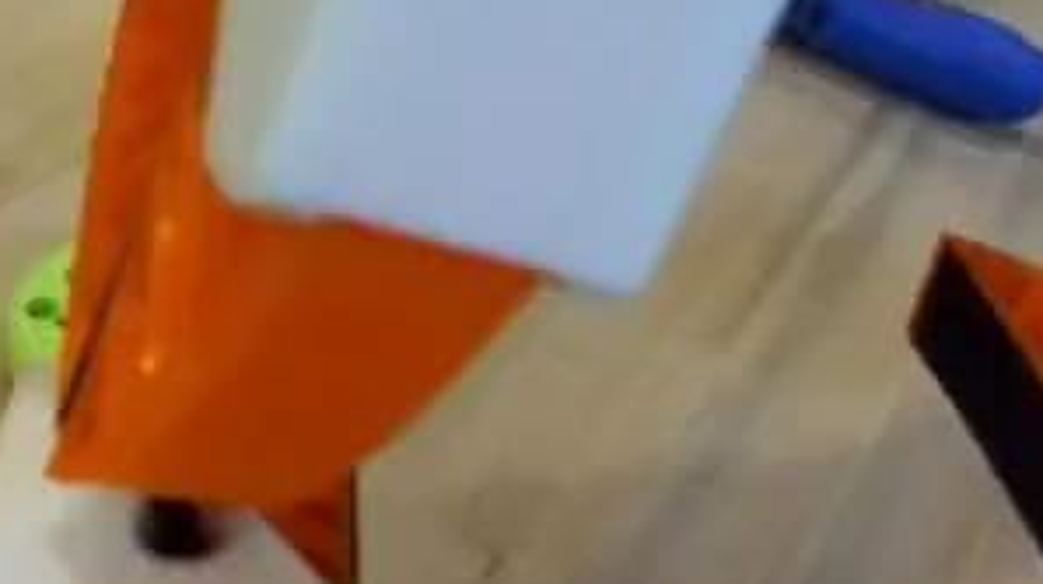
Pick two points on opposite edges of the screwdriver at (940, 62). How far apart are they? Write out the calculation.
Actual size ≈ 4.5 cm
Edge pixels: (925, 102), (961, 11)
Size in the image = √((961 - 925)² + (102 - 11)²) = 98 px
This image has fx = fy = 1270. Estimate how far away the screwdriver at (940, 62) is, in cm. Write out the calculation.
Distance from the camera = focal length · actual size / size in the image = 1270 · 4.5 / 98 = 58.3 cm
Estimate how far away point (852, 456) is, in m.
0.410
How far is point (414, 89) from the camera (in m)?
0.095
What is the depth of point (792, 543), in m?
0.377
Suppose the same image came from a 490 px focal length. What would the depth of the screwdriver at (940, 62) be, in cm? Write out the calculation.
Distance from the camera = focal length · actual size / size in the image = 490 · 4.5 / 98 = 22.5 cm
